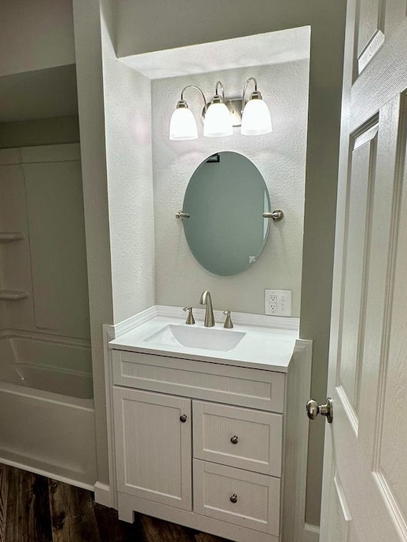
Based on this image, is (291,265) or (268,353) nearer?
(268,353)

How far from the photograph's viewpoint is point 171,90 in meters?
2.13

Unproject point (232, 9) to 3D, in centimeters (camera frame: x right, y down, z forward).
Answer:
(11, -104, 161)

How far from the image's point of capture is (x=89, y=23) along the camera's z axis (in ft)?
5.64

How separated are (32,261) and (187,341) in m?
1.63

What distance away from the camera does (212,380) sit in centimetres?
167

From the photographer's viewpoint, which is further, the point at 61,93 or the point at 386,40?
the point at 61,93

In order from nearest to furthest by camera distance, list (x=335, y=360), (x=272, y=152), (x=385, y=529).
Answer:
(x=385, y=529)
(x=335, y=360)
(x=272, y=152)

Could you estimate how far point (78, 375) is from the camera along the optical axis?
294 centimetres

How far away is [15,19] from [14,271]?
180 centimetres

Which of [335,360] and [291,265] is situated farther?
[291,265]

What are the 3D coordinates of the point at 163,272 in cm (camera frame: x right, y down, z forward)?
(-23, 1, 227)

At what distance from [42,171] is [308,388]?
238cm

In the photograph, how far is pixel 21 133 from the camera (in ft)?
9.69

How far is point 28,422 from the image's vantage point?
7.23 ft

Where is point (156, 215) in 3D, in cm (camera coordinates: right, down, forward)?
(-26, -31, 224)

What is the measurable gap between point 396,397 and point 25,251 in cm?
300

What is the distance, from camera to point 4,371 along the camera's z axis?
305cm

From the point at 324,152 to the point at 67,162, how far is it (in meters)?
1.93

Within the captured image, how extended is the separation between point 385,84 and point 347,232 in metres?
0.35

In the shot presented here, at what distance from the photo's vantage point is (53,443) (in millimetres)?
2160

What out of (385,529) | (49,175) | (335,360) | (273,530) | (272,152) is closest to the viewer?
(385,529)

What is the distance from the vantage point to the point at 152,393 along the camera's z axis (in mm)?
1784
